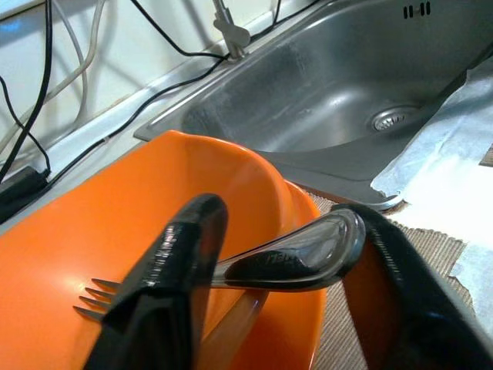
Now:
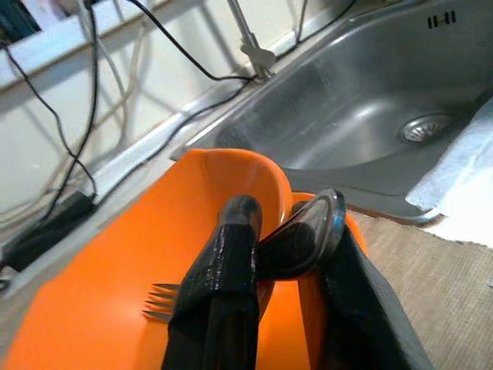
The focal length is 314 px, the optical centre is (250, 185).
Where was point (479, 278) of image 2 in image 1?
[439, 268]
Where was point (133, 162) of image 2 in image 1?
[93, 138]
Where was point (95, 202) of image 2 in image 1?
[48, 179]
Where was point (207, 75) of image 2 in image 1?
[177, 49]
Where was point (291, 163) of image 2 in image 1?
[261, 147]
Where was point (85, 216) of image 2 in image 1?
[36, 193]
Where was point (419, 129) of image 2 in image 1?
[389, 120]
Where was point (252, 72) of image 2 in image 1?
[225, 51]
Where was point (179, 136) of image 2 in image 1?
[145, 113]
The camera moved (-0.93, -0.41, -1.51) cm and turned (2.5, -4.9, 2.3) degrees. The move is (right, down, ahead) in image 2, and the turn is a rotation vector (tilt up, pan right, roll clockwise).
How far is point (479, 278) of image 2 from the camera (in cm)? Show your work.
Match in image 1: (439, 268)
Lens distortion: small
Corrected for the turn = (439, 268) rotated by (-2.5, 4.9, -2.3) degrees = (484, 279)
Parallax in x = 484 - 479 = 5 px, too small to triangulate
Estimated depth ~ 14.4 cm
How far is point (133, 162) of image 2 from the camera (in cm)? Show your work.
Match in image 1: (93, 138)
Lens distortion: small
Corrected for the turn = (93, 138) rotated by (-2.5, 4.9, -2.3) degrees = (125, 159)
Parallax in x = 125 - 133 = -8 px, too small to triangulate
Estimated depth ~ 55.1 cm
